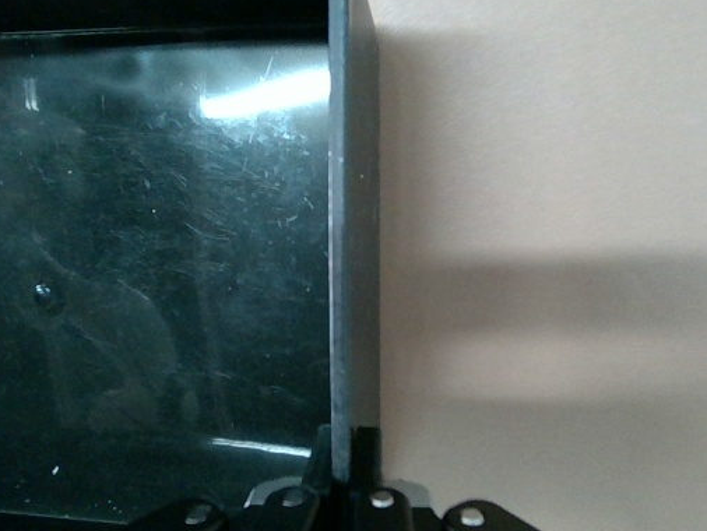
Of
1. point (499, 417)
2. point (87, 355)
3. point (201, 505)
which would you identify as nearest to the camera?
point (201, 505)

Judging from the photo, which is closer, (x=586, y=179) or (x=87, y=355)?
(x=586, y=179)

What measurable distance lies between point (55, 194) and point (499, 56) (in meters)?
0.197

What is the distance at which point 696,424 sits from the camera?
0.689 ft

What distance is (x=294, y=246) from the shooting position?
22.6 centimetres

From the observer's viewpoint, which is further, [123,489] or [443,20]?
[123,489]

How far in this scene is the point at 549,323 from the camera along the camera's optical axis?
21.7cm

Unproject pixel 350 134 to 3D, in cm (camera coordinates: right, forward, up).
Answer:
(-0.1, 12.8, 3.1)

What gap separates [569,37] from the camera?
201mm

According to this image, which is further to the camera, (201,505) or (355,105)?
(355,105)

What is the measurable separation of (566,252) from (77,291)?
0.696 feet

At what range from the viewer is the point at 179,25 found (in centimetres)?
22.0

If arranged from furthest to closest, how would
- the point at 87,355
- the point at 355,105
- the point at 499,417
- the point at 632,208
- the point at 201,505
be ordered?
the point at 87,355 → the point at 499,417 → the point at 632,208 → the point at 355,105 → the point at 201,505

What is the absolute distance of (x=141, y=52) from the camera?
8.94 inches

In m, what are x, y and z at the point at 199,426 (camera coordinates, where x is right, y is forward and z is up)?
(-0.069, 0.247, -0.072)

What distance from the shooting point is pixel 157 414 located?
0.250 meters

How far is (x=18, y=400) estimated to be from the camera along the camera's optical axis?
10.32 inches

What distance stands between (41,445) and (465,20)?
0.268 metres

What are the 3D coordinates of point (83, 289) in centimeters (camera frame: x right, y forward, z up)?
(-12.0, 24.8, -1.1)

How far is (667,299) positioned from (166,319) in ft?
0.687

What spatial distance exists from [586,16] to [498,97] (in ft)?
0.143

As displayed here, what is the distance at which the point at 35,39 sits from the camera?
23.6 cm

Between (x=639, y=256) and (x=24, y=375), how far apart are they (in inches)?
10.87
